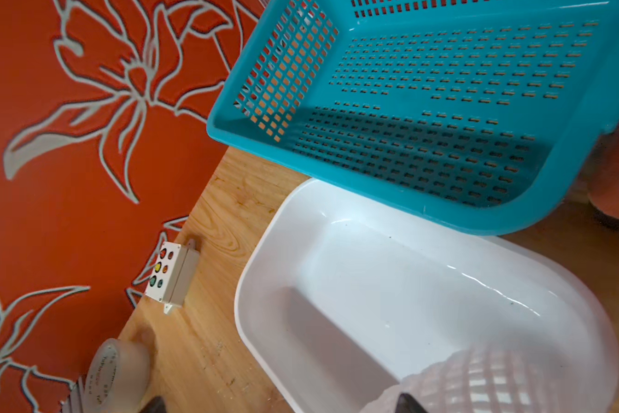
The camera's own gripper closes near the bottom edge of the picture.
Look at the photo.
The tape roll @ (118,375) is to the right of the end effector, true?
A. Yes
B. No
B. No
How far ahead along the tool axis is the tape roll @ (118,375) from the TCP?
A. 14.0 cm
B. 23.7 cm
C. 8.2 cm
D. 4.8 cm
B. 23.7 cm
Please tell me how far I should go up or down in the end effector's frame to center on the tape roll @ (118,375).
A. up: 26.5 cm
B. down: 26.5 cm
B. down: 26.5 cm
